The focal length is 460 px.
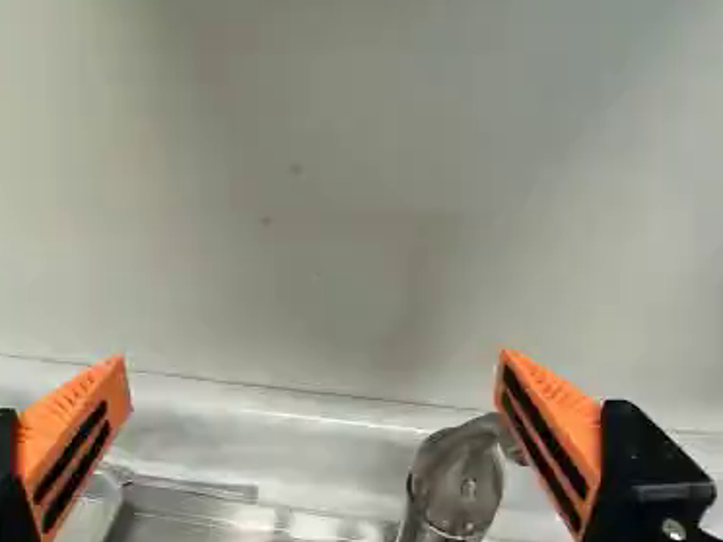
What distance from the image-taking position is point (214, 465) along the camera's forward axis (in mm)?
415

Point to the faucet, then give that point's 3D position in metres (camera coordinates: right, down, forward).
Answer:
(453,488), at (0.045, 0.109, 0.242)

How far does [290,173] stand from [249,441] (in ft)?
0.808

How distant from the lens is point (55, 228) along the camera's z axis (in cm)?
29.8

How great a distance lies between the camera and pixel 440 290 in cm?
31.5

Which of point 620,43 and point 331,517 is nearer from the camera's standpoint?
point 620,43

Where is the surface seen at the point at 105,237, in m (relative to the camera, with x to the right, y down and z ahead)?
(-0.175, -0.023, 0.301)

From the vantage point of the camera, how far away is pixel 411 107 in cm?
24.1

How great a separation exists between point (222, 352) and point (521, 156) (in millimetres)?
259

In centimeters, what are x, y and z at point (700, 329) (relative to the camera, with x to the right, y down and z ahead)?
(21.6, 3.7, 32.6)

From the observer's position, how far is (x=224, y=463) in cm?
41.3

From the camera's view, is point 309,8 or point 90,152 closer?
point 309,8

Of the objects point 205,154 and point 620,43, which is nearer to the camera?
point 620,43

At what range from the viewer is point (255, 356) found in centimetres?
36.8

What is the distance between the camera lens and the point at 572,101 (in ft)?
0.779

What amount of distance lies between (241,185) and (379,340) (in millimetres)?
153

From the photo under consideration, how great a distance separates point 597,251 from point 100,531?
419 mm

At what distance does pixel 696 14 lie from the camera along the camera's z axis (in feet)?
0.697
